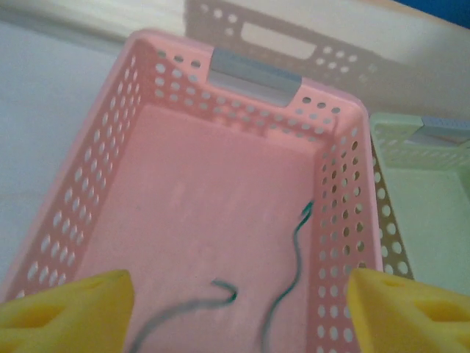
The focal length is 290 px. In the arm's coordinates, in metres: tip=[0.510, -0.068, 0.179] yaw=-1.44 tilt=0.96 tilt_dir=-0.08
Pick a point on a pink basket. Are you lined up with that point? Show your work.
Pink basket: at (183, 187)
Going straight down, the gripper lands at: (183, 309)
Gap right in the picture ≈ -0.008 m
Gap up in the picture ≈ 0.102 m
Picture right, in the arm's axes = (cos(yaw), sin(yaw)) = (cos(-1.44), sin(-1.44)) = (0.130, -0.991)
Picture up, in the arm's axes = (-sin(yaw), cos(yaw)) = (0.991, 0.130)
Move = gap right × picture right + gap up × picture up = -0.008 × (0.130, -0.991) + 0.102 × (0.991, 0.130) = (0.100, 0.021) m
Target = tip + move = (0.510, -0.068) + (0.100, 0.021) = (0.610, -0.047) m
Distance to move = √(0.100² + 0.021²) = 0.102 m
Lined up (within 0.02 m)? 0.102 ≥ 0.02, so no
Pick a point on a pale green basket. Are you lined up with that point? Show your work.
Pale green basket: at (421, 152)
Going straight down, the gripper lands at: (183, 309)
Gap right in the picture ≈ 0.242 m
Gap up in the picture ≈ 0.155 m
Picture right, in the arm's axes = (cos(yaw), sin(yaw)) = (cos(-1.44), sin(-1.44)) = (0.130, -0.991)
Picture up, in the arm's axes = (-sin(yaw), cos(yaw)) = (0.991, 0.130)
Move = gap right × picture right + gap up × picture up = 0.242 × (0.130, -0.991) + 0.155 × (0.991, 0.130) = (0.185, -0.220) m
Target = tip + move = (0.510, -0.068) + (0.185, -0.220) = (0.695, -0.288) m
Distance to move = √(0.185² + (-0.220)²) = 0.287 m
Lined up (within 0.02 m)? 0.287 ≥ 0.02, so no
